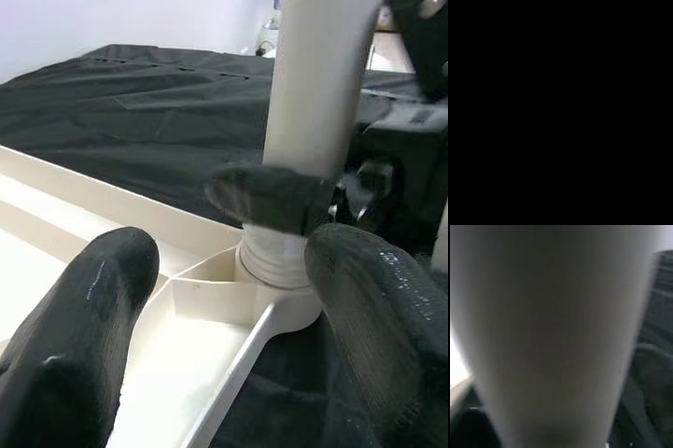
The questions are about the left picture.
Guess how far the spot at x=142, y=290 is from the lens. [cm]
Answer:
8.9
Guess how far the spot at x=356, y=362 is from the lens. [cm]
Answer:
7.5
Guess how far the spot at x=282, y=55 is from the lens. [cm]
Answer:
15.1
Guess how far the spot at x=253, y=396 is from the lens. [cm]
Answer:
19.2
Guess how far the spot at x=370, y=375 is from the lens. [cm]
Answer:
7.0
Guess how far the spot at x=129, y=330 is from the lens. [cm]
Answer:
7.8
